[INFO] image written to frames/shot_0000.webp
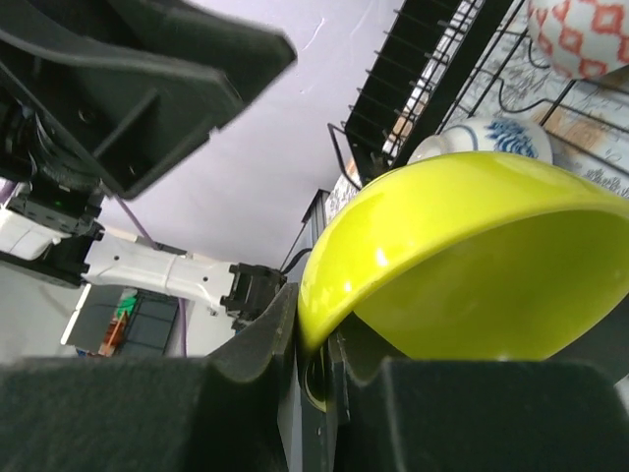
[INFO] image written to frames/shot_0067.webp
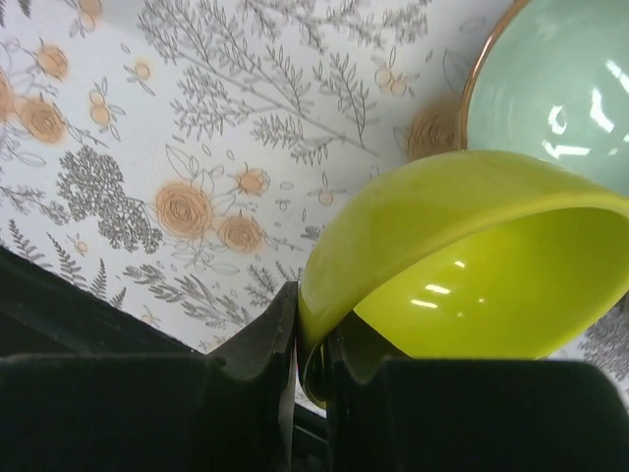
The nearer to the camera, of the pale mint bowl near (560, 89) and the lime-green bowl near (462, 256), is the lime-green bowl.
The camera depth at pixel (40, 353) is 33 centimeters.
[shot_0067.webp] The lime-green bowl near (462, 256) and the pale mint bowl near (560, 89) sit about 10 centimeters from each other.
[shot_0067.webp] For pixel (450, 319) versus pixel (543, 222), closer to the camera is pixel (543, 222).
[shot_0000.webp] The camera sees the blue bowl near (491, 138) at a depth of 25 centimeters.
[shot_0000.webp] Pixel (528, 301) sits 15 centimeters from the camera.
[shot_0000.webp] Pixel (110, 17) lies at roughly 18 centimeters from the camera.
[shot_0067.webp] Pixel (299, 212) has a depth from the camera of 25 centimeters.
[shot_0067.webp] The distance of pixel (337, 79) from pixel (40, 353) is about 34 centimeters.
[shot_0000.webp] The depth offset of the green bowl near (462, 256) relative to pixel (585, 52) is -6 centimeters.
